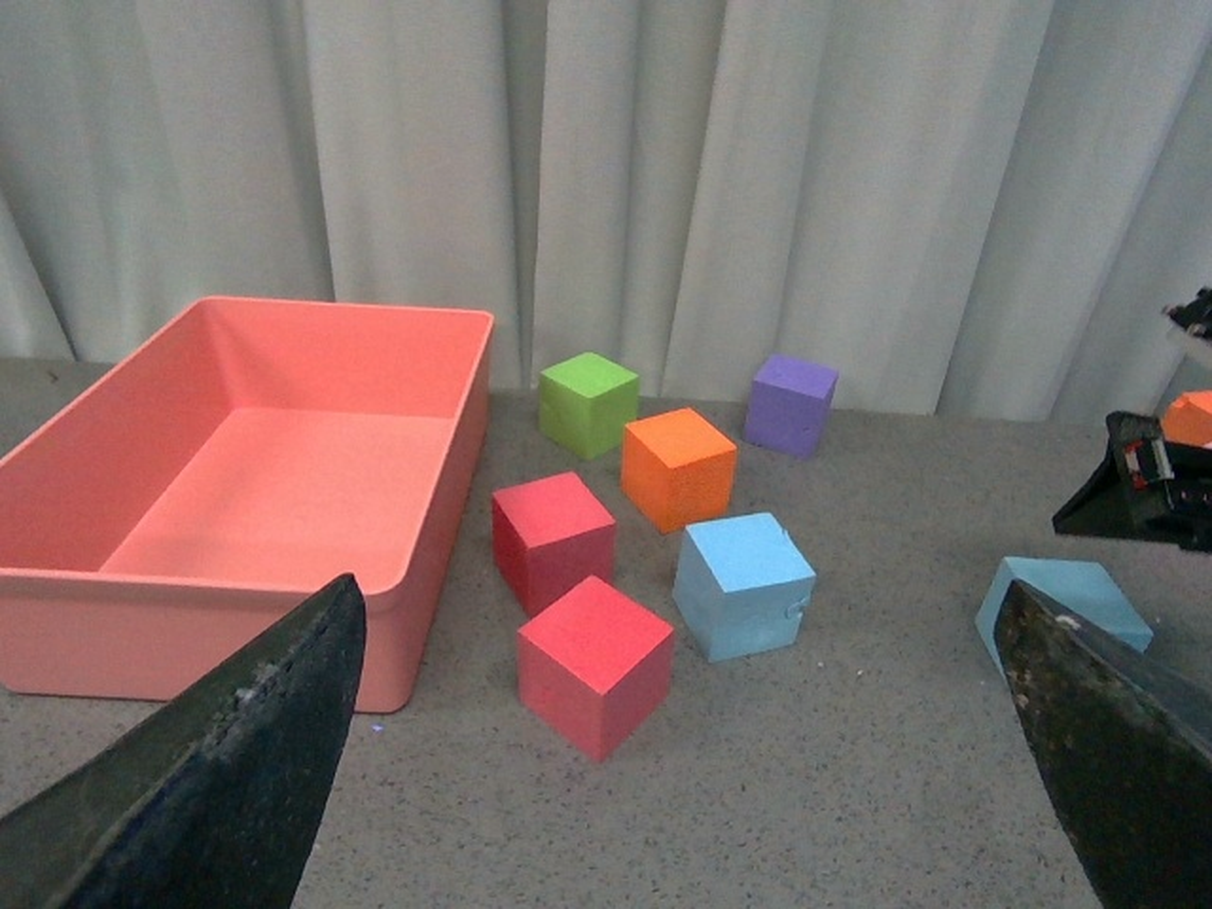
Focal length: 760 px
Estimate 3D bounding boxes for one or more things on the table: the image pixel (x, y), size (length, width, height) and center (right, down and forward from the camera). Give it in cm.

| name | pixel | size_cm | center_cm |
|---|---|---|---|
| red cube | [595, 663] | [6.2, 6.0, 5.8] | [-0.5, 11.8, 40.3] |
| light blue cube | [743, 588] | [6.2, 5.6, 6.3] | [8.0, 8.5, 46.0] |

